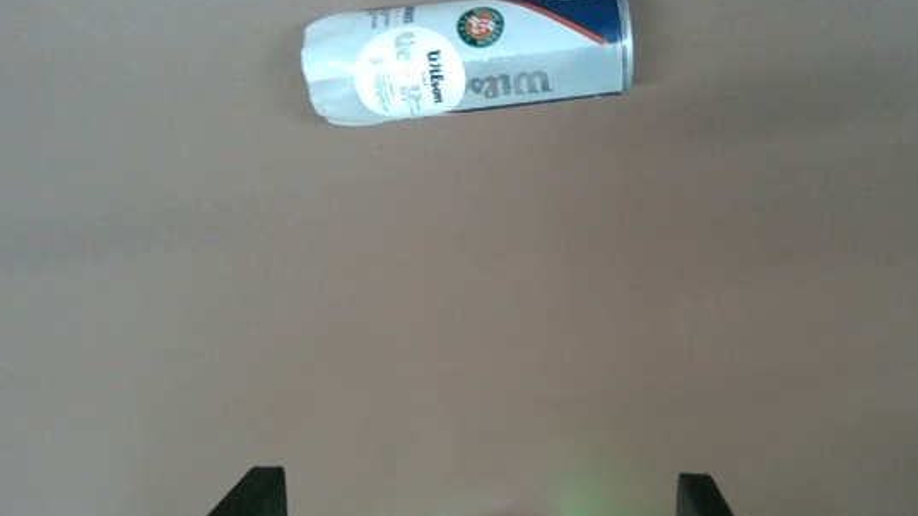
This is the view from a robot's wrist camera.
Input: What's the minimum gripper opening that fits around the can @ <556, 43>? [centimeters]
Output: Roughly 6.8 centimeters.
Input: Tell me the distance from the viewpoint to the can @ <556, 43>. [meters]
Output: About 0.416 meters.
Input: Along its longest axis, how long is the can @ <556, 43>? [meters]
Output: Roughly 0.210 meters at its longest.
